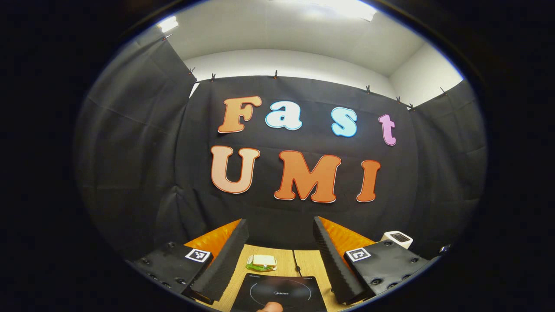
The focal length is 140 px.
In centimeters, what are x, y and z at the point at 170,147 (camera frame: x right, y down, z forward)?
(-69.1, -7.7, 70.9)

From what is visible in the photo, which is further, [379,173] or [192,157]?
[192,157]

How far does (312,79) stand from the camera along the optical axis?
955 millimetres

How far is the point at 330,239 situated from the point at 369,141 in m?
0.90

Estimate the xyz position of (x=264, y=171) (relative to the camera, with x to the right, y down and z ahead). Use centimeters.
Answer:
(-7.0, 9.2, 78.1)

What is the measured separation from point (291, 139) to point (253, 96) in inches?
19.45

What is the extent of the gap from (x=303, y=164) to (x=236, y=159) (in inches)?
15.47

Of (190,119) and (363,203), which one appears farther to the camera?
(190,119)

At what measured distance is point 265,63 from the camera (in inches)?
61.60

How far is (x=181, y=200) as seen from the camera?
0.70m

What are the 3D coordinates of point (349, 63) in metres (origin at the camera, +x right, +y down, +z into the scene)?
(1.301, -1.911, 1.640)

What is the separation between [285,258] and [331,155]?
705 millimetres

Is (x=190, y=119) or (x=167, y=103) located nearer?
(x=167, y=103)

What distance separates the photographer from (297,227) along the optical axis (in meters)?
0.70

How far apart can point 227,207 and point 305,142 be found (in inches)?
25.83

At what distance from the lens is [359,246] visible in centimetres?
6.9

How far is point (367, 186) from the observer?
2.257 ft

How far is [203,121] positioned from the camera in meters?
0.91

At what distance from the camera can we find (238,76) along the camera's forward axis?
3.397 ft

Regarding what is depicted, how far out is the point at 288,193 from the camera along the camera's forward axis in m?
0.74

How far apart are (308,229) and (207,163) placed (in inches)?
30.68
